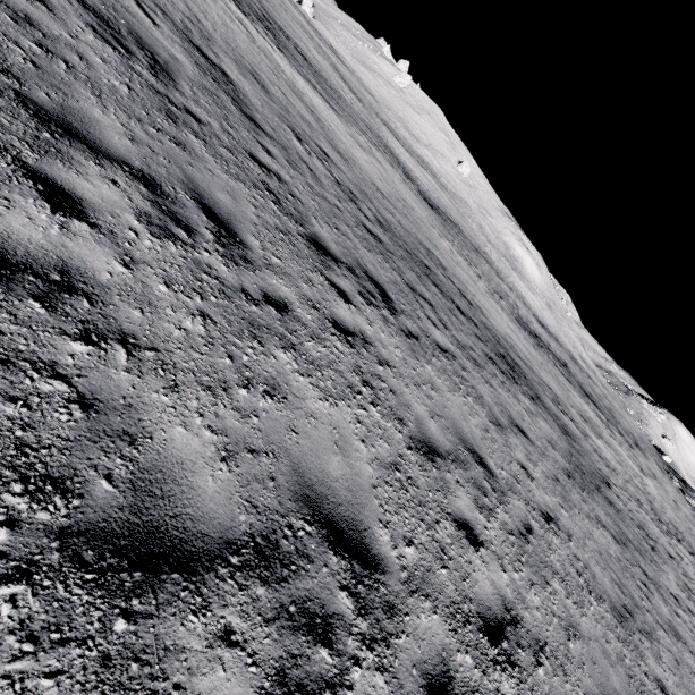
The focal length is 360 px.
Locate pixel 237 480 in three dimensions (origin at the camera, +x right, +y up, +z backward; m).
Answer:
(-0.85, -1.02, -2.81)

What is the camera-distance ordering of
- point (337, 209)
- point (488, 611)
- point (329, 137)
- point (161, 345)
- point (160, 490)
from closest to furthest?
point (160, 490), point (161, 345), point (488, 611), point (337, 209), point (329, 137)

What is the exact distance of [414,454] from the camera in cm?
503

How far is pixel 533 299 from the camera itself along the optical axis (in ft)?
216

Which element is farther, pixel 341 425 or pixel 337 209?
pixel 337 209

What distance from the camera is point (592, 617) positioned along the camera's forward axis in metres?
6.26

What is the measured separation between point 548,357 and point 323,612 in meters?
30.0

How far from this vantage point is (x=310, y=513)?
10.3 feet

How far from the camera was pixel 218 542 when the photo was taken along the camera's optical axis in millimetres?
2430

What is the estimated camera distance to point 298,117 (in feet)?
41.4

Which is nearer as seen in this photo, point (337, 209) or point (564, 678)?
point (564, 678)

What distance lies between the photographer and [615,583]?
8201 millimetres

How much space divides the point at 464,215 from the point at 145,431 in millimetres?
62032

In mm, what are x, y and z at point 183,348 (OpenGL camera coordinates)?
(-1430, -8, -3139)

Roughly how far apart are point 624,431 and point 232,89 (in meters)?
53.1

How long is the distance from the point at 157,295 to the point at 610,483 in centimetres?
1865

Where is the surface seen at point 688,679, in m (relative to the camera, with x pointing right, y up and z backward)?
(7.37, -7.17, -8.06)

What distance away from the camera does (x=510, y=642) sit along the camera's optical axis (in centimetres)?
419

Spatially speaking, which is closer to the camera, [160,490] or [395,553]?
[160,490]

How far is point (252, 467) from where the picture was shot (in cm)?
297

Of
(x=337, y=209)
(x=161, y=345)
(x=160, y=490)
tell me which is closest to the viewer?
(x=160, y=490)

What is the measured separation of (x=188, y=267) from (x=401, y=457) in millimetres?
3433

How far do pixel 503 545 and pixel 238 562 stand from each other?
447 centimetres
